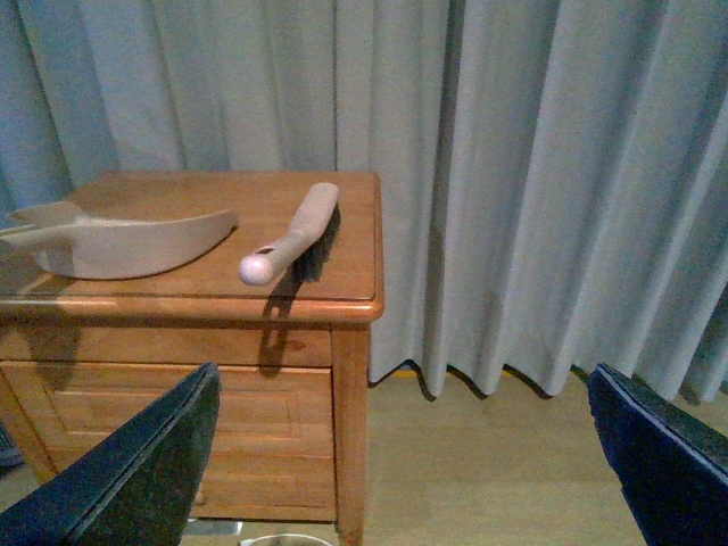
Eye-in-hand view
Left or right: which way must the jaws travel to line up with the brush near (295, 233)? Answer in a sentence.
To reach the brush near (295, 233), the hand has to go left.
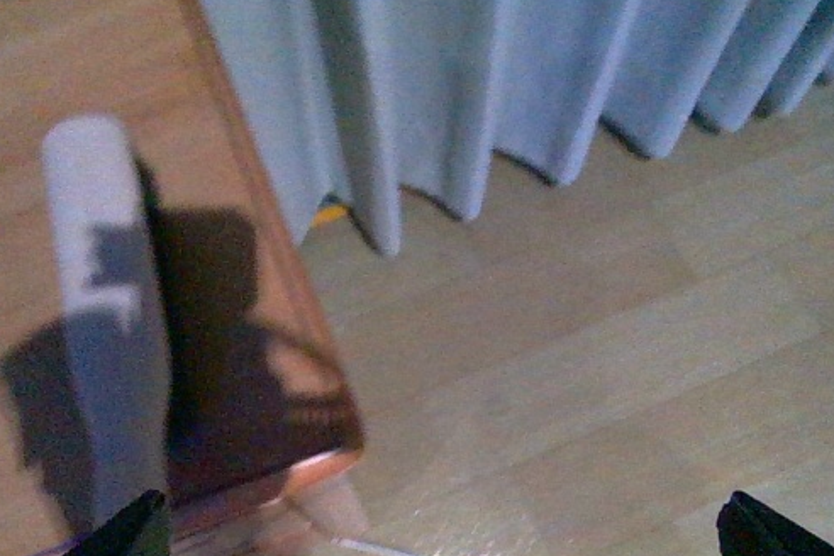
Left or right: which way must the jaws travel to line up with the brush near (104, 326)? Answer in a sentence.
To reach the brush near (104, 326), the hand has to go left.
